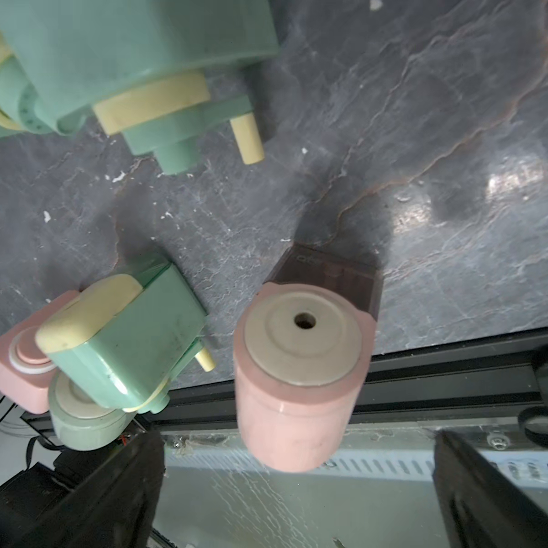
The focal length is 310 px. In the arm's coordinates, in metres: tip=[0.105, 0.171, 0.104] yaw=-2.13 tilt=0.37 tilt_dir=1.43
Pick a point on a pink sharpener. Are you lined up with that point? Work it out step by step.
Pink sharpener: pixel (304, 334)
Spot straight below the gripper: (312, 407)
Offset right in the picture ≈ -0.009 m
Offset up in the picture ≈ 0.012 m
Picture right, in the arm's axes = (cos(yaw), sin(yaw)) = (cos(-2.13), sin(-2.13)) = (-0.531, -0.848)
Picture up, in the arm's axes = (-sin(yaw), cos(yaw)) = (0.848, -0.531)
Move = offset right × picture right + offset up × picture up = -0.009 × (-0.531, -0.848) + 0.012 × (0.848, -0.531) = (0.015, 0.001) m
Goal = tip + move = (0.105, 0.171) + (0.015, 0.001) = (0.120, 0.172) m
Distance to move = √(0.015² + 0.001²) = 0.015 m
Lined up (within 0.02 m)? 0.015 < 0.02, so yes
